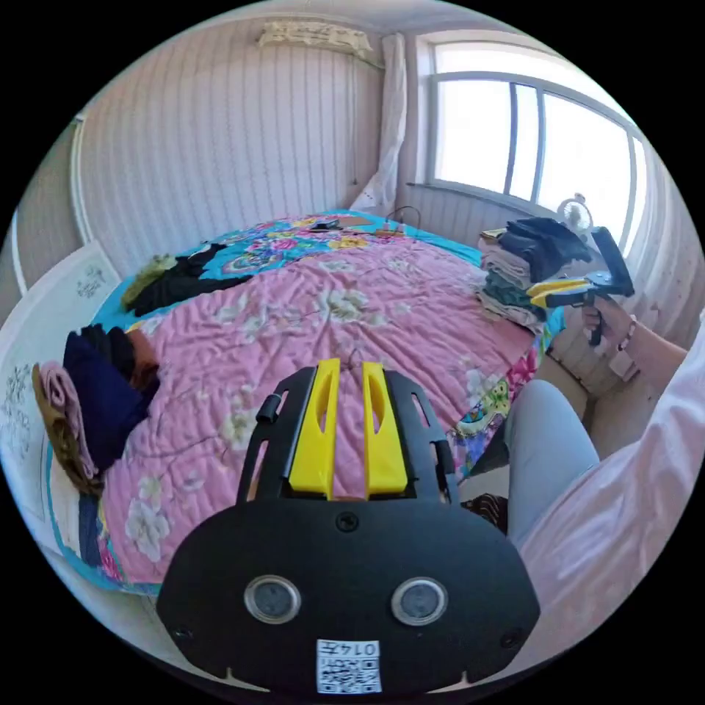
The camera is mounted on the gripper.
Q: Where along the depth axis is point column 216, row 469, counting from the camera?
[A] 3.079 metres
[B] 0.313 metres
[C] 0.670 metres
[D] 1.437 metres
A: B
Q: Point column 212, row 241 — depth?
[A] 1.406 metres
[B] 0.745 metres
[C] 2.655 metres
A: A
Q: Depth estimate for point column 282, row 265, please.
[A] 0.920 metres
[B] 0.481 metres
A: A
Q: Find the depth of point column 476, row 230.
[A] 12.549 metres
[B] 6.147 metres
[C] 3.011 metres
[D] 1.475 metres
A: D
